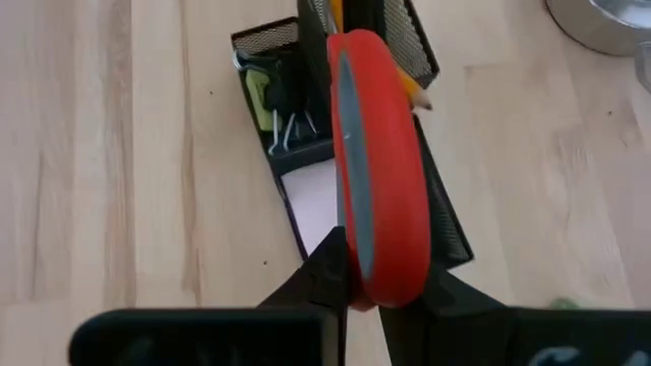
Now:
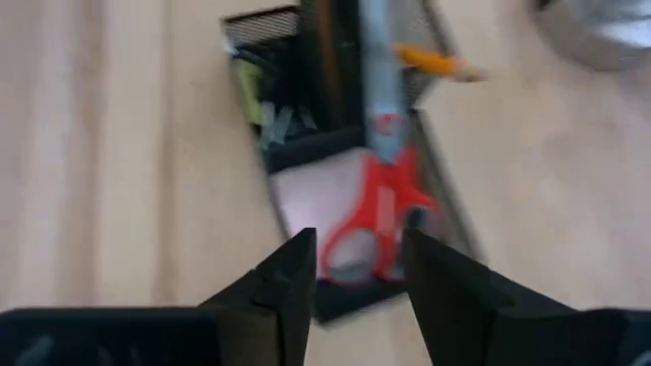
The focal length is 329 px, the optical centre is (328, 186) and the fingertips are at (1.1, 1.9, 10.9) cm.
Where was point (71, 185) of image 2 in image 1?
[110, 192]
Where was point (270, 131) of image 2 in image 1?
[276, 139]
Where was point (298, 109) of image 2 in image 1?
[304, 115]
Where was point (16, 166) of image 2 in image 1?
[65, 177]
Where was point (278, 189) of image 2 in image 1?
[287, 189]
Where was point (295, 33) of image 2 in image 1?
[297, 39]
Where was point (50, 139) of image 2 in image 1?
[90, 152]
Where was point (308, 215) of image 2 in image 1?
[316, 210]
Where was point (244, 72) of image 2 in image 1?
[253, 82]
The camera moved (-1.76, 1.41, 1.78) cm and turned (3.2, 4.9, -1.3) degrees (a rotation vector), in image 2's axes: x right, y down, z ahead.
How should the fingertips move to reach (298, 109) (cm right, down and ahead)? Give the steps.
Same point in image 1: (304, 115)
Lens distortion: small
Corrected for the turn = (304, 115) rotated by (-3.2, -4.9, 1.3) degrees = (277, 133)
Parallax in y = 133 - 109 = 24 px
Pixels from centre = 133 - 186 = -53 px
Depth = (focal length * move down - pixels from centre * move ahead) / parallax = (329 * 1.41 - (-53) * 1.78) / 24 = (463.89 - (-94.34)) / 24 = 558.23 / 24 = 23.3 cm
Right of the camera = (x - centre x) * depth / focal length = (298 - 328) * 23.3 / 329 = -2.1 cm
Down from the camera = (y - centre y) * depth / focal length = (109 - 186) * 23.3 / 329 = -5.5 cm
From the fingertips = (right, down, depth) - fingertips = (-2.1, -5.5, 23.3) - (1.1, 1.9, 10.9) = (-3.2, -7.4, 12.4) cm
Would closing now pinch that exact spot? no
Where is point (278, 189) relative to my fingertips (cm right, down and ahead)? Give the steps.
Same point in image 1: (287, 189)
Lens distortion: small
Corrected for the turn = (287, 189) rotated by (-3.2, -4.9, 1.3) degrees = (258, 206)
Parallax in x = 258 - 278 = -20 px
Pixels from centre = 258 - 328 = -70 px
Depth = (focal length * move right - pixels from centre * move ahead) / parallax = (329 * (-1.76) - (-70) * 1.78) / (-20) = (-579.04 - (-124.6)) / (-20) = -454.44 / (-20) = 22.7 cm
Right of the camera = (x - centre x) * depth / focal length = (278 - 328) * 22.7 / 329 = -3.4 cm
Down from the camera = (y - centre y) * depth / focal length = (189 - 186) * 22.7 / 329 = 0.2 cm
From the fingertips = (right, down, depth) - fingertips = (-3.4, 0.2, 22.7) - (1.1, 1.9, 10.9) = (-4.5, -1.7, 11.8) cm
Would closing now pinch that exact spot? no
